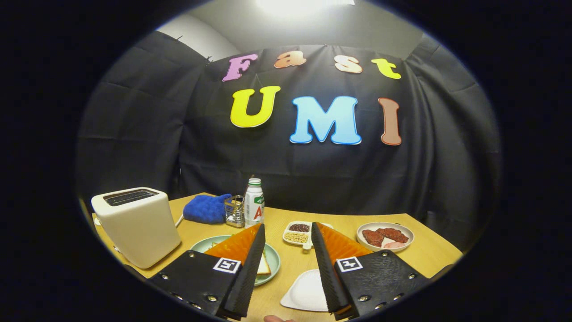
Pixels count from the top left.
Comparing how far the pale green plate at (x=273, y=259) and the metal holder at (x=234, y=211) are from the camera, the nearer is the pale green plate.
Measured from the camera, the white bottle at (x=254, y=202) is 40.5 centimetres away.
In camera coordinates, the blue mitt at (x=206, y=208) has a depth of 44.0 centimetres.
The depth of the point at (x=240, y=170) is 79.3 centimetres.
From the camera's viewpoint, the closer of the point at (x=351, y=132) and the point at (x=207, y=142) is the point at (x=351, y=132).
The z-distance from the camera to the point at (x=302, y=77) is 71.5 centimetres.
